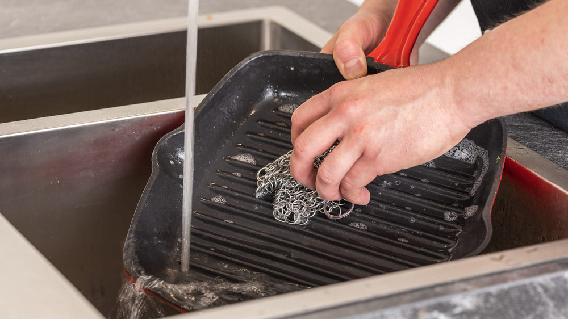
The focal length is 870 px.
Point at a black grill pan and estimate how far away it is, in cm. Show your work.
Pixel: (274, 244)
Edge pixels: (143, 196), (492, 198)
Size in pixels = sqrt((492 - 143)^2 + (198 - 196)^2) = 349 px
Physical size: about 27.0 cm
Depth = focal length * physical size / size in pixels = 870 * 27.0 / 349 = 67.3 cm
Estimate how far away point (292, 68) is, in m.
0.785
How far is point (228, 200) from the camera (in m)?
0.695
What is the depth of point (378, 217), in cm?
67.4
